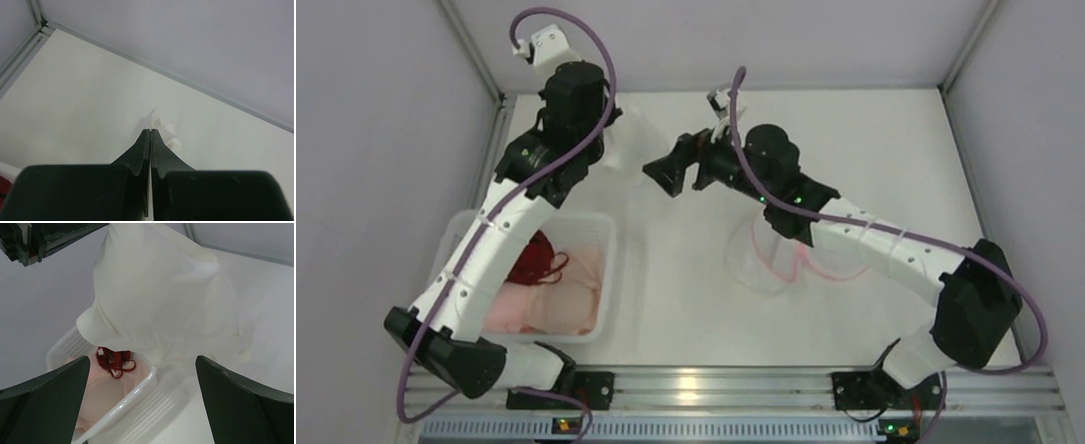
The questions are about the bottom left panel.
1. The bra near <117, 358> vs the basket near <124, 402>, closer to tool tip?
The basket
